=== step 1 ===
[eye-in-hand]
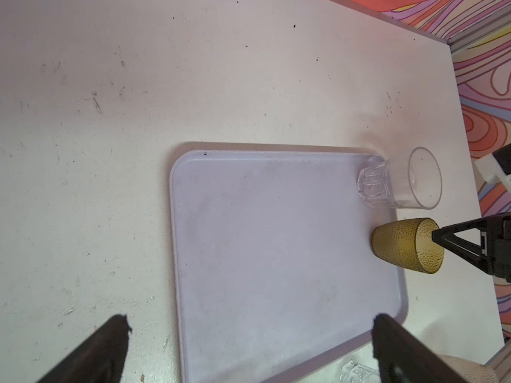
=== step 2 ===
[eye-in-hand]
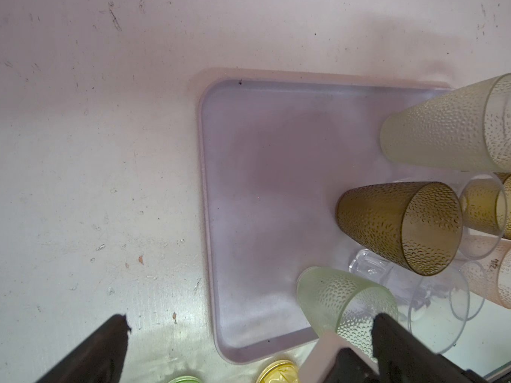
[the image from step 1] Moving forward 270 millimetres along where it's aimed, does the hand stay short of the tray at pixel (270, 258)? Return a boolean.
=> false
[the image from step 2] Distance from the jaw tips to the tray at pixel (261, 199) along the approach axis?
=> 169 millimetres
